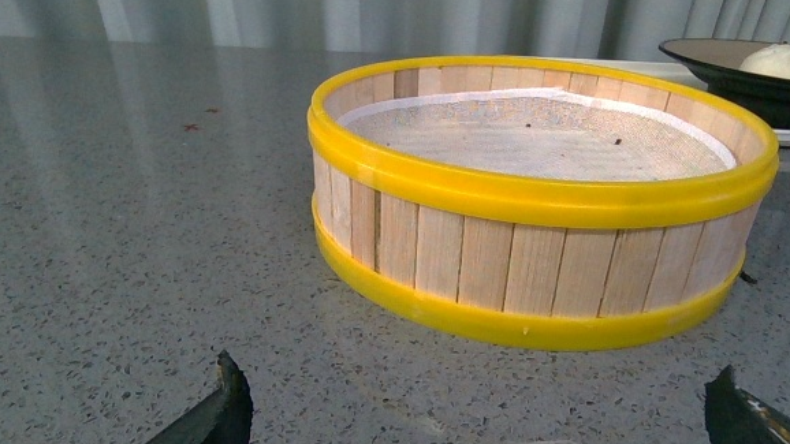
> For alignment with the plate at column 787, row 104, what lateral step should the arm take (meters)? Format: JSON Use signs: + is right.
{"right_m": 0.271}
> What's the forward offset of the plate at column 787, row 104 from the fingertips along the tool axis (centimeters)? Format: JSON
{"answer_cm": 35.1}
